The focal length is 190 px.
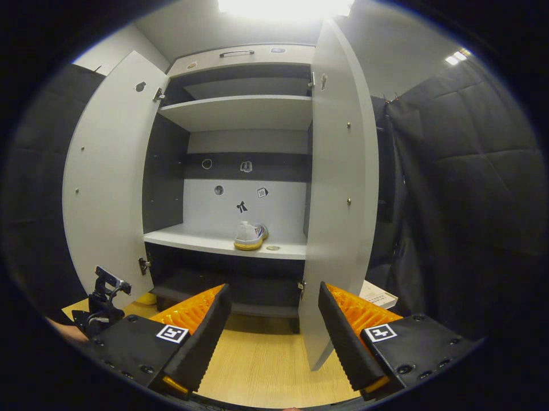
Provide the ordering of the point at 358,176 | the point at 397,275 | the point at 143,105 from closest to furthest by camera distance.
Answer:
the point at 358,176
the point at 143,105
the point at 397,275

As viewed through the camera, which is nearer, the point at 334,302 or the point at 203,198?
the point at 334,302

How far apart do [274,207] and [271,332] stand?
1.644 ft

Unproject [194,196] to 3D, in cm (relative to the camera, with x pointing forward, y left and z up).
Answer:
(69.0, 32.2, 4.2)

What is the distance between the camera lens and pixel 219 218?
2.276 ft

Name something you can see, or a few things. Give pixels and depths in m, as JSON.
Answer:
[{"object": "shoe", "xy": [250, 236], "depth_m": 0.425}, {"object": "flat box", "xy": [378, 297], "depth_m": 0.538}, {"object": "cabinet", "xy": [245, 170], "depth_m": 0.679}]

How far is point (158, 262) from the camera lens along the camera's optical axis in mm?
484

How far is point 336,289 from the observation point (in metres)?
0.13

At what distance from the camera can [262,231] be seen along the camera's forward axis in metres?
0.50

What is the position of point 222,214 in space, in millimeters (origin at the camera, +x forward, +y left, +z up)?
(692, 201, -39)

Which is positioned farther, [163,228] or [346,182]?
[163,228]

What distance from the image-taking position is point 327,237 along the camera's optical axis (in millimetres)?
262

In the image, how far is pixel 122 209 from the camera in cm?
34.3

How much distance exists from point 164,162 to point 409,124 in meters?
1.27

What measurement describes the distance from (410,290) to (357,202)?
1.02 meters

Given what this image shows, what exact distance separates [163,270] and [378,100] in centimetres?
170.6

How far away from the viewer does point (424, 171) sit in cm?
70.9

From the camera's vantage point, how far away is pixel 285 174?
0.68 meters
